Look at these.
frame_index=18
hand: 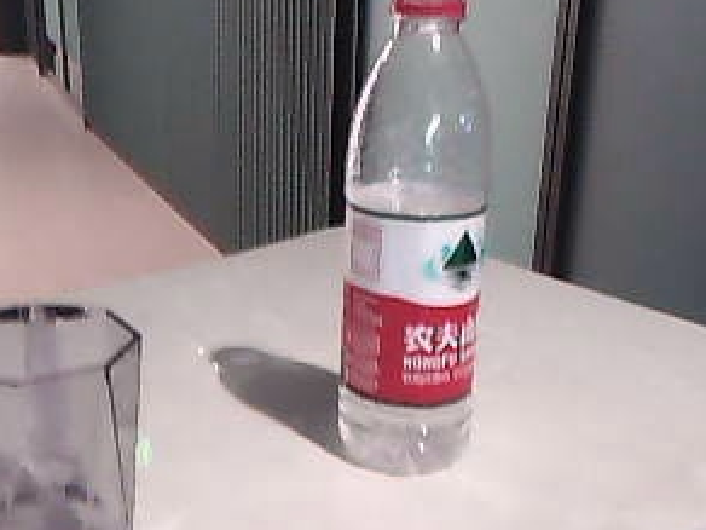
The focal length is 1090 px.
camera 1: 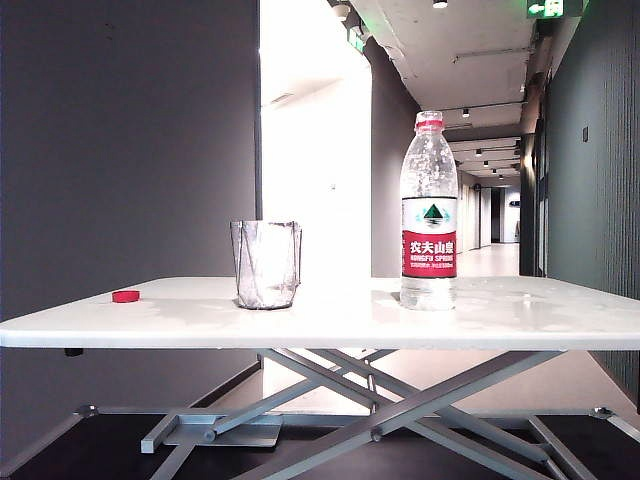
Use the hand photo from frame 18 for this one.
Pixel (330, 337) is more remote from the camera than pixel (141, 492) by 19.3 cm.
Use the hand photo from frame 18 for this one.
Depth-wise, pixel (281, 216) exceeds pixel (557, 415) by 225.5 cm.
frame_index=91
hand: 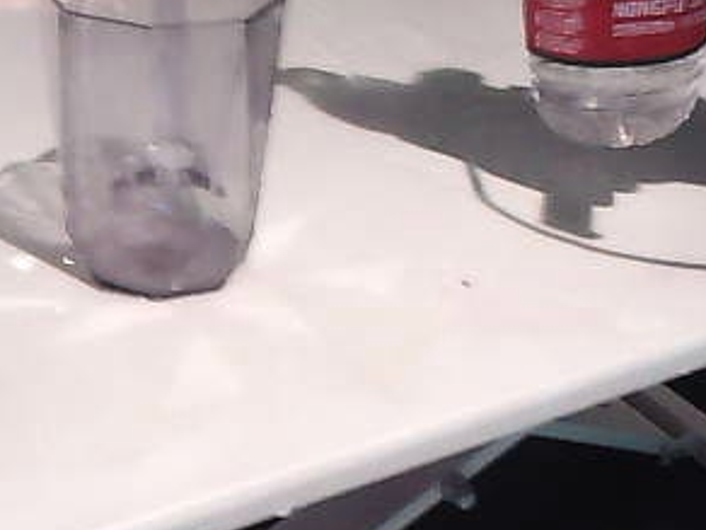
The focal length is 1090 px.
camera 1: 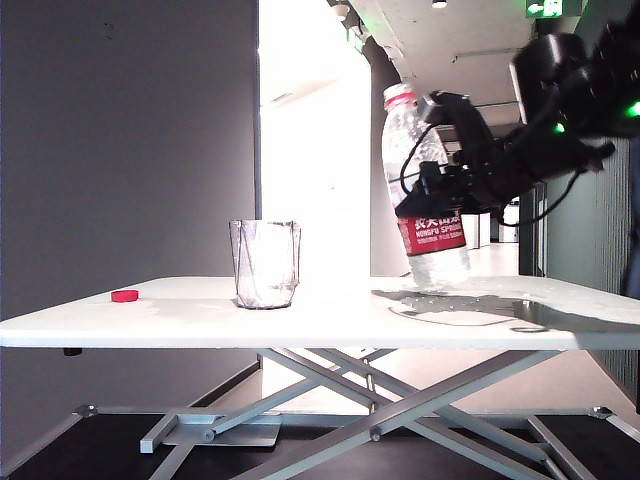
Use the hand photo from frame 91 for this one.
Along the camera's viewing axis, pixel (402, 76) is 61.2 cm out.
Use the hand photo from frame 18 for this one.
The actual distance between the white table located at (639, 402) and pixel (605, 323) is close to 12.2 cm.
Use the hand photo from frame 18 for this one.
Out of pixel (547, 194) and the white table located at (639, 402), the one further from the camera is pixel (547, 194).
